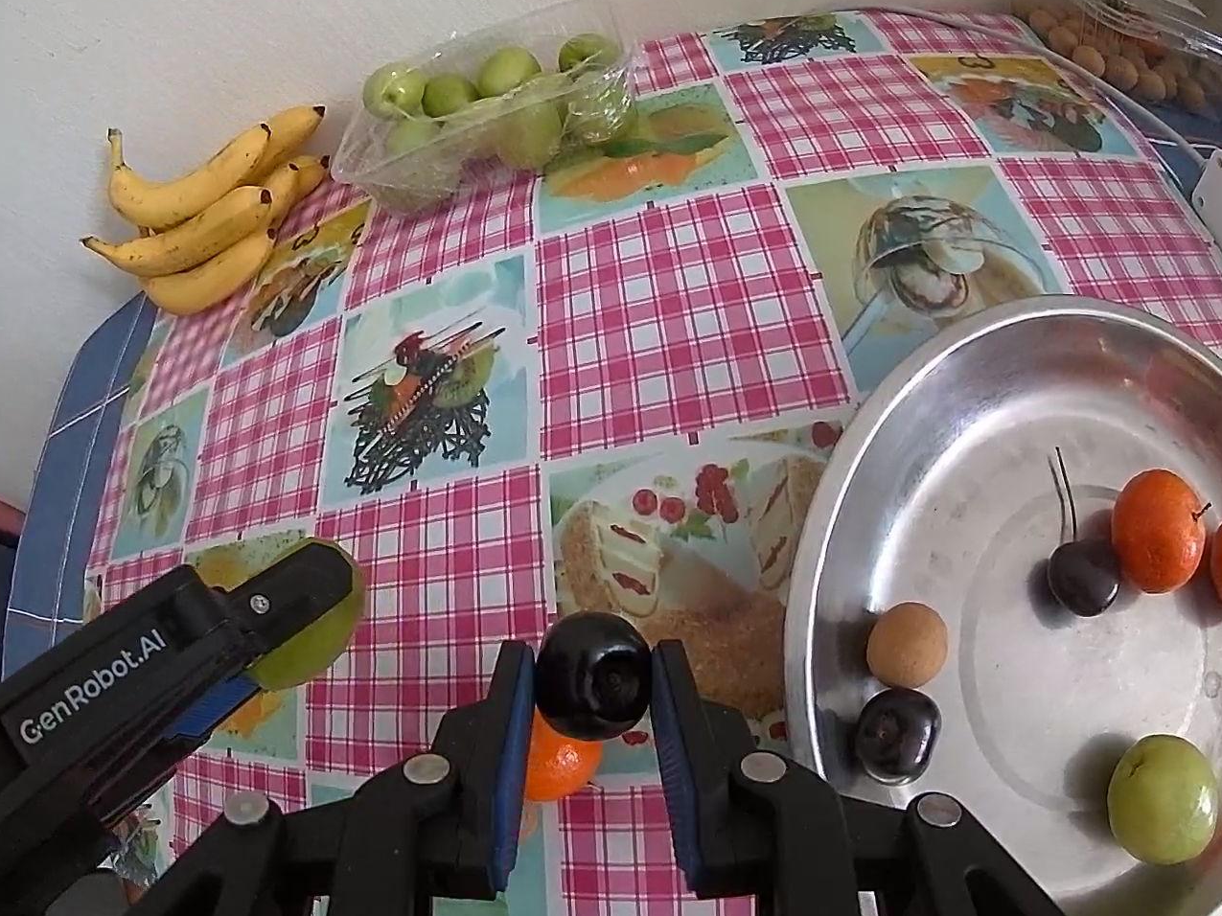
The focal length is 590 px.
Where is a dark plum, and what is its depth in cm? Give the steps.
Position in the image: (595, 659)
Edge pixels: (593, 611), (593, 740)
Size in pixels = 740 - 611 = 129 px
Physical size ≈ 2.8 cm
Depth = focal length · physical size / size in pixels = 590 · 2.8 / 129 = 12.8 cm
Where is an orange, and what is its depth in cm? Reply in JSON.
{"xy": [564, 763], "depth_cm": 17.1}
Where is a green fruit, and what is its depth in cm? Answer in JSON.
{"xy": [510, 66], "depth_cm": 30.5}
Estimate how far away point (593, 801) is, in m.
0.188
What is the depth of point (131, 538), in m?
0.342
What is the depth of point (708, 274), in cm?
24.1
